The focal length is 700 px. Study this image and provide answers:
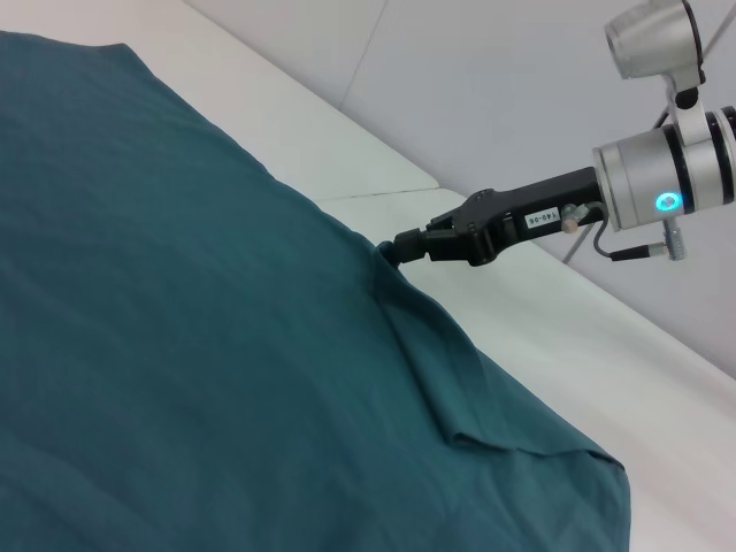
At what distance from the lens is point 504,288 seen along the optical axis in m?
0.696

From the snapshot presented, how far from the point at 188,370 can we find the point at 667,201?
0.319m

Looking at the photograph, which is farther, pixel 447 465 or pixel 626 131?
pixel 626 131

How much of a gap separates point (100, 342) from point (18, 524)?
123 mm

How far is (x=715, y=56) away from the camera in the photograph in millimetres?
728

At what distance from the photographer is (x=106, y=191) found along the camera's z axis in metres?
0.507

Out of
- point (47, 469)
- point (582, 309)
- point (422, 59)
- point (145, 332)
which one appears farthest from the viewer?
point (422, 59)

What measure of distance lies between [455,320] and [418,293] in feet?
0.185

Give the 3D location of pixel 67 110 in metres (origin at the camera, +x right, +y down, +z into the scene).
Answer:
(-0.245, -0.142, 0.591)

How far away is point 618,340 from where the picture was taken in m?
0.709

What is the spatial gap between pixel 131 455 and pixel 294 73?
796 mm

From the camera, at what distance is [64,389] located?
33.2 centimetres

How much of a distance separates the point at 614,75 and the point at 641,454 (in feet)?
1.459

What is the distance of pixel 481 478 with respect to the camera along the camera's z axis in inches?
16.22

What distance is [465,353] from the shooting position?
0.523 metres

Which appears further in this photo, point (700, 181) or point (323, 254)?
point (323, 254)

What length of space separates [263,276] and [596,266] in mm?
479

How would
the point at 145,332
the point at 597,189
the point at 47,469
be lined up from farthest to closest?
the point at 597,189 → the point at 145,332 → the point at 47,469

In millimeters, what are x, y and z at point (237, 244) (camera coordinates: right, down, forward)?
(-92, -27, 526)

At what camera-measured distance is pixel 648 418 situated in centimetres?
58.8

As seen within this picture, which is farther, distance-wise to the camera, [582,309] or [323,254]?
[582,309]

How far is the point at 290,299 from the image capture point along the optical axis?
491mm

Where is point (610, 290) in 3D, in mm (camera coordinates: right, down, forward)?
(293, 12, 826)
